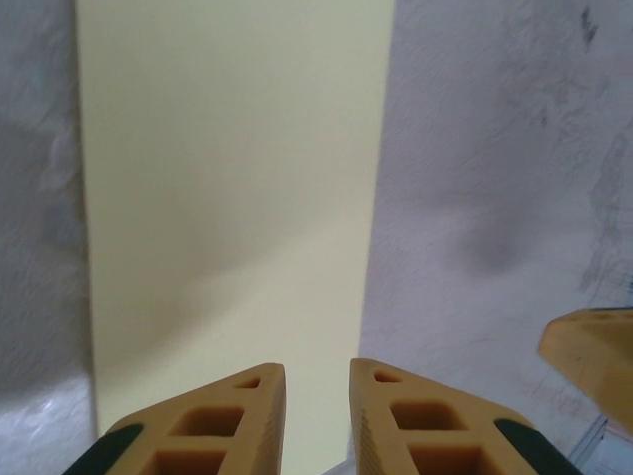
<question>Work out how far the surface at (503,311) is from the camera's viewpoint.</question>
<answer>255 mm</answer>
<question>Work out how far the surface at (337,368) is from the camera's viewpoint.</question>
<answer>157 mm</answer>
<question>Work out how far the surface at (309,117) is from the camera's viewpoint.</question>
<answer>122 mm</answer>
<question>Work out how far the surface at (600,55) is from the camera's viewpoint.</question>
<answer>272 mm</answer>
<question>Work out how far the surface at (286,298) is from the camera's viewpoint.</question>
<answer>132 mm</answer>
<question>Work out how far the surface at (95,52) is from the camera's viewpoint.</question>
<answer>82 mm</answer>
